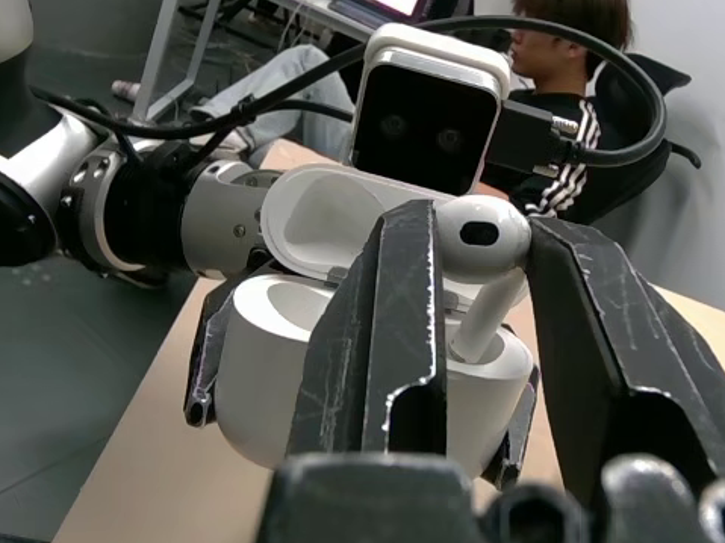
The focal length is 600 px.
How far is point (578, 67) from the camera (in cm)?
109.0
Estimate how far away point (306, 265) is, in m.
0.16
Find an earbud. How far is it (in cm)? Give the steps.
Location: (483, 232)
Edges: (479, 196), (490, 278)
Size in the image = sqrt((490 - 479)^2 + (278 - 196)^2) = 83 px
Physical size: about 1.4 cm
Distance from the camera = focal length * physical size / size in the image = 600 * 1.4 / 83 = 10.1 cm
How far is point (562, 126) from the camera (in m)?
0.20
